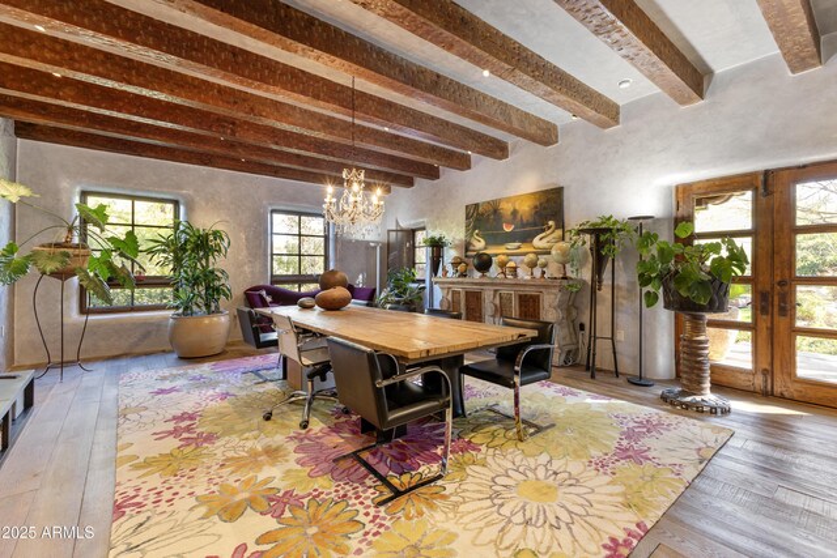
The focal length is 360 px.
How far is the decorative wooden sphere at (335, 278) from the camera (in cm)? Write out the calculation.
Endpoints: (318, 280), (348, 279)
True size ≈ 30.0 cm
Size in pixels = √((348 - 318)² + (280 - 279)²) = 30 px
Depth = focal length · true size / size in pixels = 360 · 30.0 / 30 = 360.0 cm
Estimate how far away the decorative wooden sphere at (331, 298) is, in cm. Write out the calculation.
Endpoints: (315, 304), (351, 295)
True size ≈ 36.5 cm
Size in pixels = √((351 - 315)² + (304 - 295)²) = 37 px
Depth = focal length · true size / size in pixels = 360 · 36.5 / 37 = 355.1 cm
